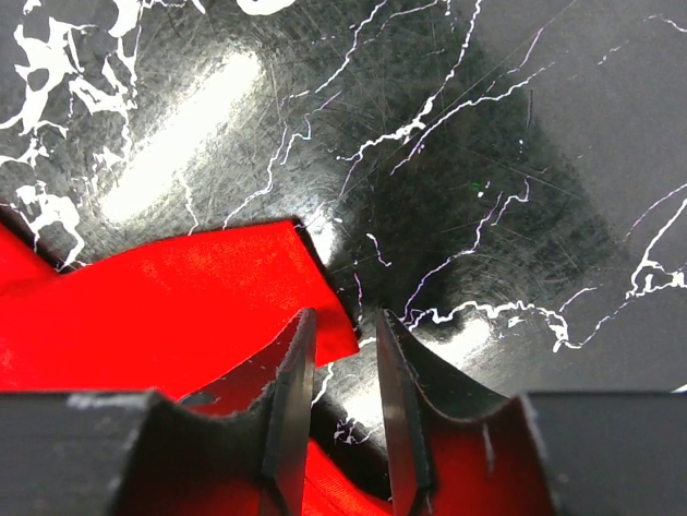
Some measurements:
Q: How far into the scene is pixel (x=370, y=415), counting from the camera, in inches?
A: 6.5 in
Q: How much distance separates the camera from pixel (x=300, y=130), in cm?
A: 13.6 cm
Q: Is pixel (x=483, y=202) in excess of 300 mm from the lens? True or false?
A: false
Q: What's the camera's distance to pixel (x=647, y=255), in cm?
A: 13.2 cm
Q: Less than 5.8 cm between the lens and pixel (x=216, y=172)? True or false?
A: false
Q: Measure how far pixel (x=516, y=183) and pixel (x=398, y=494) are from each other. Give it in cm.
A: 9.4 cm
